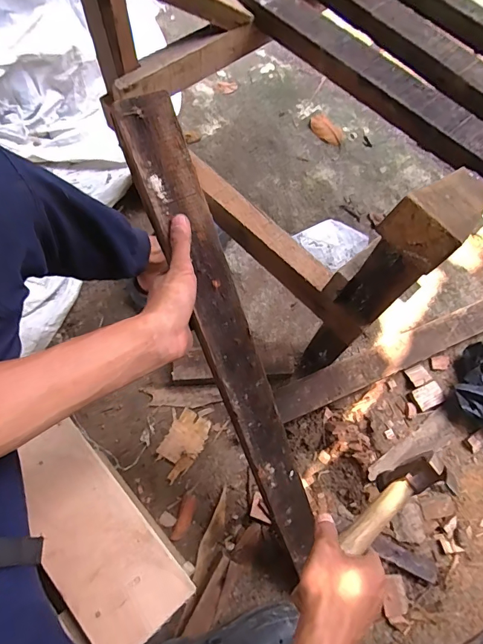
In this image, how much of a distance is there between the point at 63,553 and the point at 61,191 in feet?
1.33

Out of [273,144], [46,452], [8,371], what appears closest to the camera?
[8,371]

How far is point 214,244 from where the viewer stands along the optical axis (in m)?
0.45

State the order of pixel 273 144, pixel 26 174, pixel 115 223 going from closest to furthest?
1. pixel 26 174
2. pixel 115 223
3. pixel 273 144

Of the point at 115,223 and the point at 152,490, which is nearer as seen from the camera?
the point at 115,223

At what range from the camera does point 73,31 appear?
3.054ft

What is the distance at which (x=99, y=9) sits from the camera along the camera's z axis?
54.6cm

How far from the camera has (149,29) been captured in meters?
1.29

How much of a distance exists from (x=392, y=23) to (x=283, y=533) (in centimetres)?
82.7

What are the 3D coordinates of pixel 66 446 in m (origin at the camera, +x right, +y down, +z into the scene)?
(-0.219, 0.156, 0.503)

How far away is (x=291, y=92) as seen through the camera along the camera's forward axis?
3.521ft

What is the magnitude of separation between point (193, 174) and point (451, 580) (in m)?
0.76

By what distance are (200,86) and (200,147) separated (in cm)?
19.5

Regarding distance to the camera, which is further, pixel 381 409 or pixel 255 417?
pixel 381 409

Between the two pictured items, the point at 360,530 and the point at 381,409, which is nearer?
the point at 360,530

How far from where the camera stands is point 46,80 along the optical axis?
0.90 metres

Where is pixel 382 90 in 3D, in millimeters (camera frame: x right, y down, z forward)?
(218, -358, 623)

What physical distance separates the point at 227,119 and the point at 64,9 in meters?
0.44

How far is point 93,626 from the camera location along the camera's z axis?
1.432ft

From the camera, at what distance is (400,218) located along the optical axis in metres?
0.32

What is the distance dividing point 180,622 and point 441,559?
44.9 cm

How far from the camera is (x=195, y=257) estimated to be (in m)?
0.44

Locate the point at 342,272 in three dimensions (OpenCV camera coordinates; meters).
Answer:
(0.129, -0.063, 0.515)
